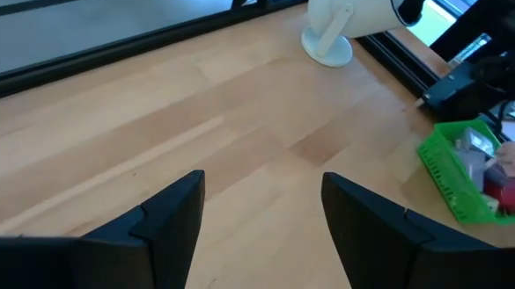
Looking at this frame, how far are the fingertips from the basket at (471,210) (mm)? A rough figure will do. Answer in JSON.
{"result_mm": 437}
